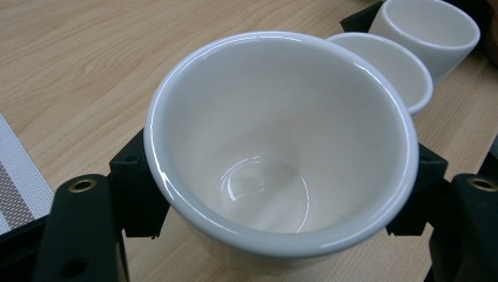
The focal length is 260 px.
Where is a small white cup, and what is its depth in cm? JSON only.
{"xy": [389, 56], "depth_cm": 14.9}
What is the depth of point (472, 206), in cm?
6.2
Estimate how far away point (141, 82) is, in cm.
21.1
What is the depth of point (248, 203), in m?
0.132
